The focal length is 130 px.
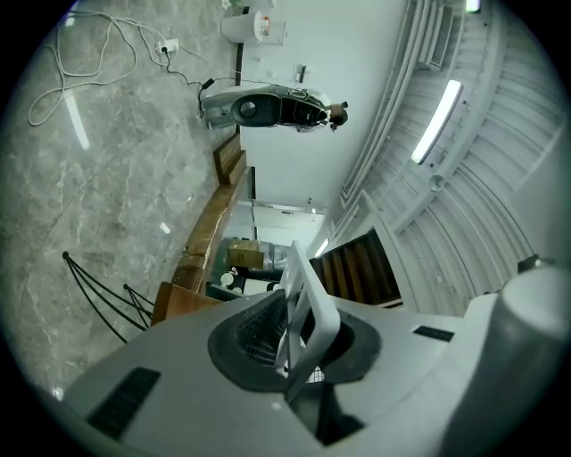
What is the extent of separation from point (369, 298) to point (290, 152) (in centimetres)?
306.8

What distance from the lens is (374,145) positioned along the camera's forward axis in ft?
6.602

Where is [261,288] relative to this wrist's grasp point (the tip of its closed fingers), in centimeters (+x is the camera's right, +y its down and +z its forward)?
(-39.9, 88.9, 179.2)

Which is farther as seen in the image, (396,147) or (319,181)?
(319,181)

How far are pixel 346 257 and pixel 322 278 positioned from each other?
2.263ft

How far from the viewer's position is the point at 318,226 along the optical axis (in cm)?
418.6

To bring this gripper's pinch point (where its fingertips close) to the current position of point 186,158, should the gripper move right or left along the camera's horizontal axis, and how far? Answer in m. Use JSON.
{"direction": "left", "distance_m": 0.962}

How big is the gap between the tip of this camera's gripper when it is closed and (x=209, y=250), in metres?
1.381

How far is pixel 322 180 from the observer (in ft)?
9.930

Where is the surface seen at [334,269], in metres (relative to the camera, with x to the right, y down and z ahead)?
(0.964, 0.891, 2.649)

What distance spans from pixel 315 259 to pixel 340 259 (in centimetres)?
59.6

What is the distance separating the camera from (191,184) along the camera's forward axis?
118.4 cm

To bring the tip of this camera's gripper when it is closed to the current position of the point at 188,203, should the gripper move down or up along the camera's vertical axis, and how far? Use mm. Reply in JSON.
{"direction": "up", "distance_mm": 284}

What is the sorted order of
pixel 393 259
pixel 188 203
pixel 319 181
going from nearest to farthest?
pixel 188 203 → pixel 393 259 → pixel 319 181

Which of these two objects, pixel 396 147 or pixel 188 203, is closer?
pixel 188 203

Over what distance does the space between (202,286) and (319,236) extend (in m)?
3.977

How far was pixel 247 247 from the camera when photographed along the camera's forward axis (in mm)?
1835

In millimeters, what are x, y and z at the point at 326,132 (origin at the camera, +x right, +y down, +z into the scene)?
(737, -1769, 2181)

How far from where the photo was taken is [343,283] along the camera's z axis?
93.05 inches

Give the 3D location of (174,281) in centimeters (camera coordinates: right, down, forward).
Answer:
(-103.1, 50.4, 96.0)

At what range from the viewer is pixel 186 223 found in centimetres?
120.0

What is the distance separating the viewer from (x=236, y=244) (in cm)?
186.4

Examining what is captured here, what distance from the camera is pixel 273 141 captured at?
231.6cm

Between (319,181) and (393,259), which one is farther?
(319,181)

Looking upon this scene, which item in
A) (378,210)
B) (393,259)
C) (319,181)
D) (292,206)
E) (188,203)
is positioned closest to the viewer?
(188,203)

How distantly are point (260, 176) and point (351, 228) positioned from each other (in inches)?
95.05

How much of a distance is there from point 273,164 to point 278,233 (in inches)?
91.51
